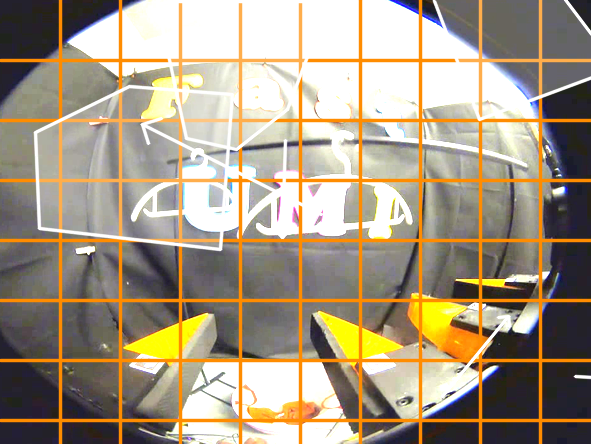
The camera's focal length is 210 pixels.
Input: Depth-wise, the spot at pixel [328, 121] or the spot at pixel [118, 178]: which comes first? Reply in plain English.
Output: It looks like the spot at pixel [118, 178] is nearer.
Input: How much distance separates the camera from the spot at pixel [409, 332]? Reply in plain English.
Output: The camera is 0.972 m from the spot at pixel [409, 332].
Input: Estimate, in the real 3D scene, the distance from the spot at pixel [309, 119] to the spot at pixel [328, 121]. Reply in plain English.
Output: The distance is about 0.101 m.
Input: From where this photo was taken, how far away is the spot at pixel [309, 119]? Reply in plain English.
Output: Somewhere near 0.870 m.
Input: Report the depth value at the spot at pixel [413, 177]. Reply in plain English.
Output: 1.029 m, roughly.
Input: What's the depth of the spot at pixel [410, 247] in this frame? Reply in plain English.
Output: About 1.072 m.
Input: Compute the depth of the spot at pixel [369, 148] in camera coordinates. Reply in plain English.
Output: Close to 0.942 m.
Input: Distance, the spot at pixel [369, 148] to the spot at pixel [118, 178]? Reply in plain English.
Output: About 1.247 m.
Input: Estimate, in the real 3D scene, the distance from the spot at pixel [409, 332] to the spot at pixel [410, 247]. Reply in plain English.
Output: Close to 0.642 m.
